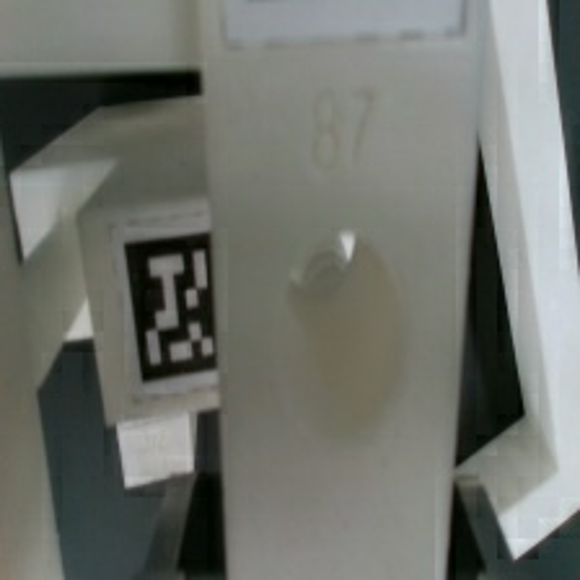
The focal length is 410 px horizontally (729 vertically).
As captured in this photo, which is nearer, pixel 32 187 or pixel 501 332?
pixel 32 187

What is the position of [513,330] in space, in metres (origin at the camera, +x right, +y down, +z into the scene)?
(0.116, 0.013, 0.217)

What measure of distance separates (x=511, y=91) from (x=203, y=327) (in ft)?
0.447

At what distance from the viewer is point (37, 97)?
0.179 metres

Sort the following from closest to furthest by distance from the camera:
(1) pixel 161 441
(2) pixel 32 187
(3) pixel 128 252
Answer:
1. (3) pixel 128 252
2. (2) pixel 32 187
3. (1) pixel 161 441

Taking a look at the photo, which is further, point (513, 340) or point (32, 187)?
point (513, 340)

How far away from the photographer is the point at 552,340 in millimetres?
191

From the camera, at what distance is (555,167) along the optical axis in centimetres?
17.2

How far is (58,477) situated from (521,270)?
0.242m

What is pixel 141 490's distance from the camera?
0.225m

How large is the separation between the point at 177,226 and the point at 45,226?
0.171 feet

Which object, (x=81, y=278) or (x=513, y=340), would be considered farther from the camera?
(x=513, y=340)

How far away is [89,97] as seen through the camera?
18.0 cm

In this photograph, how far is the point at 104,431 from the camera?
0.216m

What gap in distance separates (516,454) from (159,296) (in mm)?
205

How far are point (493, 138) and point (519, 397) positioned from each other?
0.305 feet

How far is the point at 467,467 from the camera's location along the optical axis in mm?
232

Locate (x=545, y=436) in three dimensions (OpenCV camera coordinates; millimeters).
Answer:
(130, 44, 213)

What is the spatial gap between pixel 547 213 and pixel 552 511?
93mm

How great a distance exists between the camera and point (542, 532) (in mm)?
214

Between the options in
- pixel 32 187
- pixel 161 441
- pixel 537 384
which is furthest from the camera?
pixel 537 384

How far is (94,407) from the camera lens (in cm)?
21.2

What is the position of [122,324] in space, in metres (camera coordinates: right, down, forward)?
(-0.040, 0.005, 0.096)
